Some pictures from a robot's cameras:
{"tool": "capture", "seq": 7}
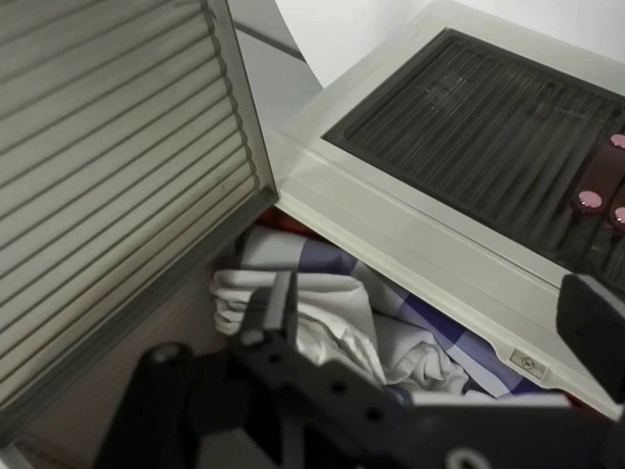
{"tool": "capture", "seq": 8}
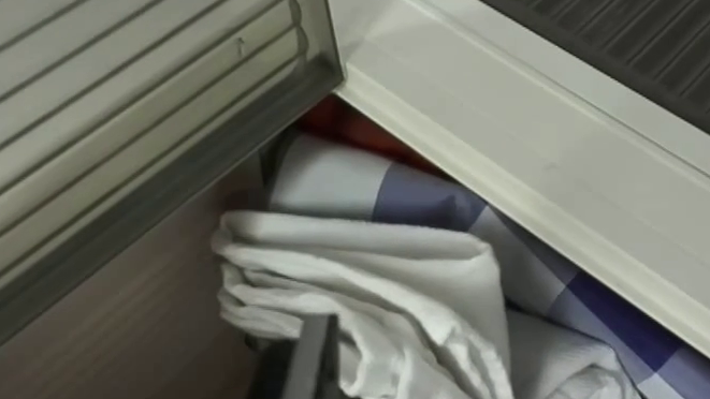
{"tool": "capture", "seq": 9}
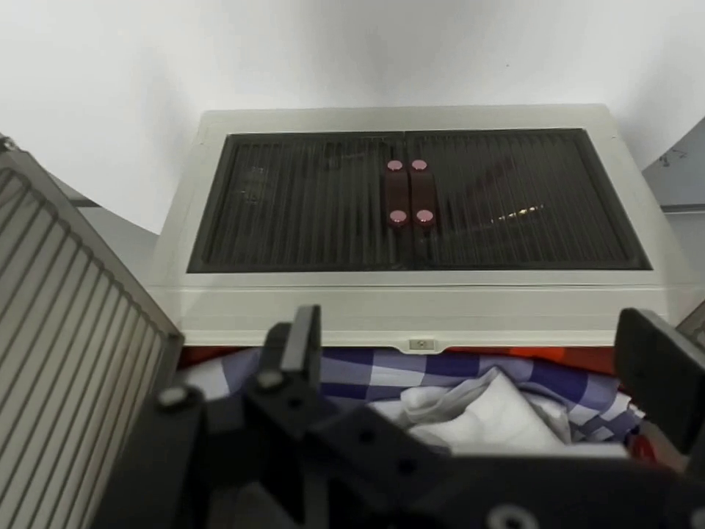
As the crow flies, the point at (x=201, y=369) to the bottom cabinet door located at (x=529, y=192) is 0.34 metres.
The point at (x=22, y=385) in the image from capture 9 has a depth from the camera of 0.28 metres.
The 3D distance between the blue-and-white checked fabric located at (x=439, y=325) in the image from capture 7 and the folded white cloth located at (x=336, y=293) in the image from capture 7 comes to 0.07 metres.
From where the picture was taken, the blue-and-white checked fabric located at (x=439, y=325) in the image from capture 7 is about 0.31 metres away.
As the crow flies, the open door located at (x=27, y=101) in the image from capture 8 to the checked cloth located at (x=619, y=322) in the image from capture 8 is 0.20 metres.
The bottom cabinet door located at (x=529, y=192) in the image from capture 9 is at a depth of 0.51 metres.
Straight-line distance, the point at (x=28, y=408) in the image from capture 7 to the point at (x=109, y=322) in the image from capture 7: 0.05 metres.
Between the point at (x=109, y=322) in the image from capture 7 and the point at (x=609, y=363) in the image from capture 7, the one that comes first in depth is the point at (x=609, y=363) in the image from capture 7.
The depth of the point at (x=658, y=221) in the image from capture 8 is 0.25 metres.
